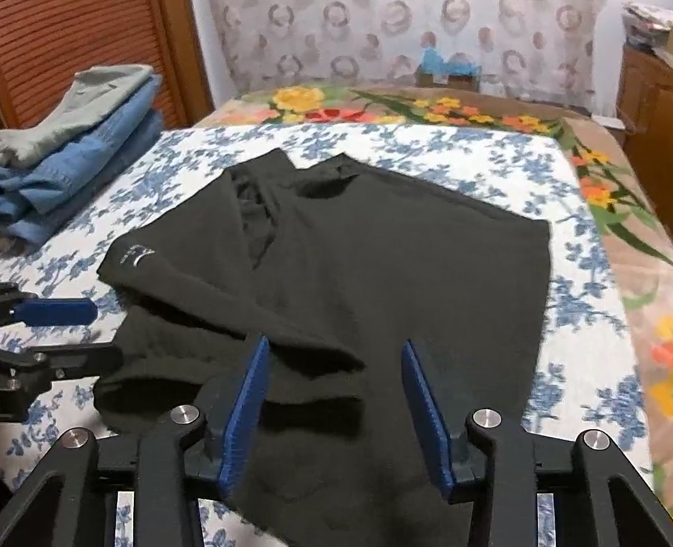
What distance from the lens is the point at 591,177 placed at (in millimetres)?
773

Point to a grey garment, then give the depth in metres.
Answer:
[72, 110], 0.390 metres

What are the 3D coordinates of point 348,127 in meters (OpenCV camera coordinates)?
(0.015, -0.170, 0.423)

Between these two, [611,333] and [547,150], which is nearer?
[611,333]

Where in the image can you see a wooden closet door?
[5, 22]

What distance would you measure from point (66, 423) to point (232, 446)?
7.58 inches

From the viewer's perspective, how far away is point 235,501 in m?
0.15

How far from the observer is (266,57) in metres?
1.99

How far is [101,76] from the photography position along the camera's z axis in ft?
1.34

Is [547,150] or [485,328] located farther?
[547,150]

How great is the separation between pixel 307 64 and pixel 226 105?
88.0 centimetres

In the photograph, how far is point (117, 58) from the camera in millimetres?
936

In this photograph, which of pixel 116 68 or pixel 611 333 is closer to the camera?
pixel 611 333

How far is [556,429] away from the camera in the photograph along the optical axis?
155 millimetres

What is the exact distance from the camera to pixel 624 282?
1.728ft

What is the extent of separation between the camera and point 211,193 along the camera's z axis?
12.50 inches

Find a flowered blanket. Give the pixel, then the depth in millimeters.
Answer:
[653,300], 483 millimeters

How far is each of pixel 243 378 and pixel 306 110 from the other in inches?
51.71

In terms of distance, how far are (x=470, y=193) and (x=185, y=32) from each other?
222.3 centimetres

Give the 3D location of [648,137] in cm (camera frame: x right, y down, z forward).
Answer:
(147.4, -60.3, 124.7)
